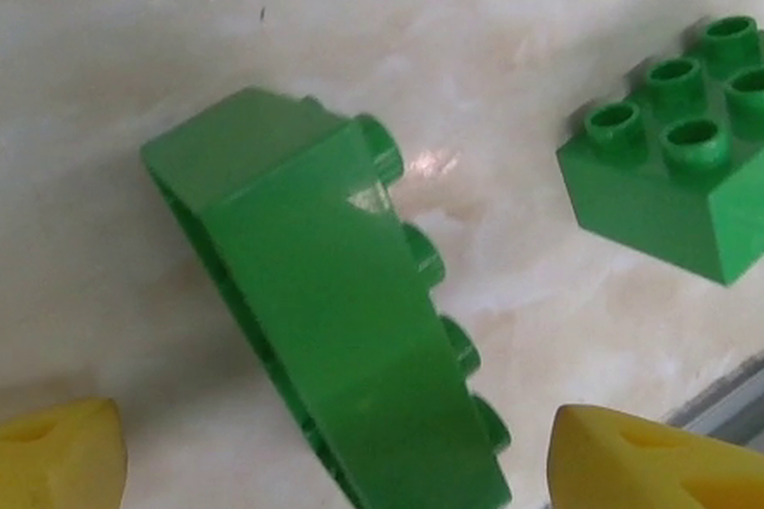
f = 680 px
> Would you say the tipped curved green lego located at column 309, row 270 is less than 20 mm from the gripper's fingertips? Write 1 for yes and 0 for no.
0
